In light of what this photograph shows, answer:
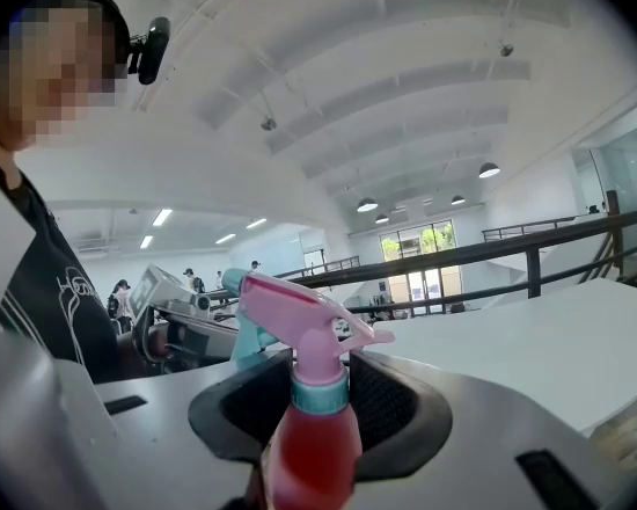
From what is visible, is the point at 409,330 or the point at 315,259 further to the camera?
the point at 315,259

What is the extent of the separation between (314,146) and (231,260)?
19.263ft

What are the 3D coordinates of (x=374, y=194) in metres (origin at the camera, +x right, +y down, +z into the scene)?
(2.436, -2.683, 7.286)

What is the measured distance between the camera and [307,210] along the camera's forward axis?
6.060 m

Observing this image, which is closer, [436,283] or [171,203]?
[171,203]

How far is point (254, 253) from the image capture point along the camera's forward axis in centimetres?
731.7

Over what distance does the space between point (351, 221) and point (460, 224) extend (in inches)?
206.37

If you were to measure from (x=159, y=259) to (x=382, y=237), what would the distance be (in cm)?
943.1

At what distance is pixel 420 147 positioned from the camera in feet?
15.229

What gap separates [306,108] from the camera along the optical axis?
3125 mm

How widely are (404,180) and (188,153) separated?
276.23 inches

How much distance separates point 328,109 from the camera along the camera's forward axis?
3243 millimetres

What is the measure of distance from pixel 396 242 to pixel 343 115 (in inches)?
226.05

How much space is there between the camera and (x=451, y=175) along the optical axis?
18.936 feet

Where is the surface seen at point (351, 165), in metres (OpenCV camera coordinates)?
(1.079, -2.998, 5.467)

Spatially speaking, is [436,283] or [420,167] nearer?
[420,167]

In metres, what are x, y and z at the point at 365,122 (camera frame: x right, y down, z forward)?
(1.136, -3.315, 3.737)

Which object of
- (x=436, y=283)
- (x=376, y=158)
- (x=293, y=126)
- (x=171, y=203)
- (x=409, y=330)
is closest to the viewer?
(x=409, y=330)

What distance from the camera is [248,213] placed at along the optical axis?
417.2 cm

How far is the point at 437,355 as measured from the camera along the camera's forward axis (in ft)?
1.558

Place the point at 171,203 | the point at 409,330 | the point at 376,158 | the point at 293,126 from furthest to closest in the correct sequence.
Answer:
the point at 376,158 > the point at 293,126 > the point at 171,203 > the point at 409,330

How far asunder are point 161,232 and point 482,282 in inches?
511.80

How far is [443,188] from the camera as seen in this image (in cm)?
650.6
